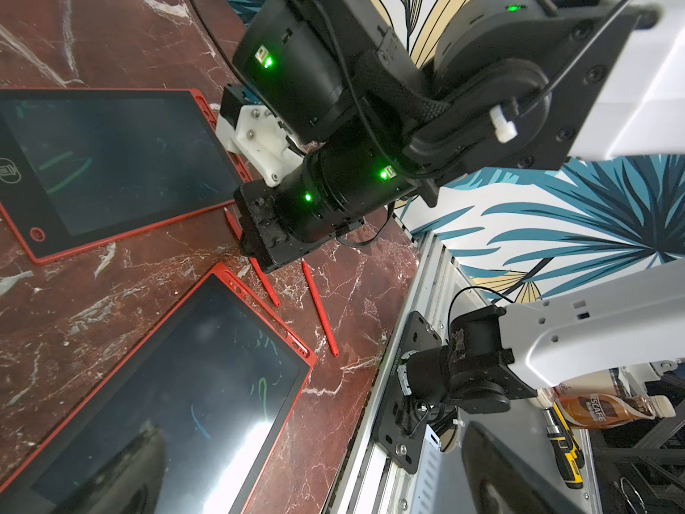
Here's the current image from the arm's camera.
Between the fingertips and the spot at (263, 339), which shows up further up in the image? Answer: The spot at (263, 339)
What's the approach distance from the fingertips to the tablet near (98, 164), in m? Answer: ~0.216 metres
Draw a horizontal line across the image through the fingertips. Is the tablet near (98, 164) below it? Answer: No
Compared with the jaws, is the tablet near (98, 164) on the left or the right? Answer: Left
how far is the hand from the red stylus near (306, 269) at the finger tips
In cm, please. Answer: ~28.3 centimetres
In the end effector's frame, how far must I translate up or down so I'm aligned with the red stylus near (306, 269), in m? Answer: 0.086 metres down
